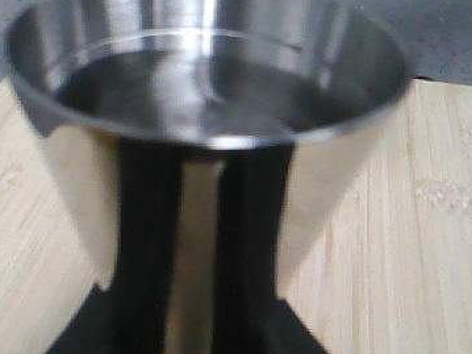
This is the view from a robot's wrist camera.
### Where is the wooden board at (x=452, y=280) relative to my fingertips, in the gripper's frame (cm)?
right: 8.5 cm, then down: 4.3 cm, then forward: 7.6 cm

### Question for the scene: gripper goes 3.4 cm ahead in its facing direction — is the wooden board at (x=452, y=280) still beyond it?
yes

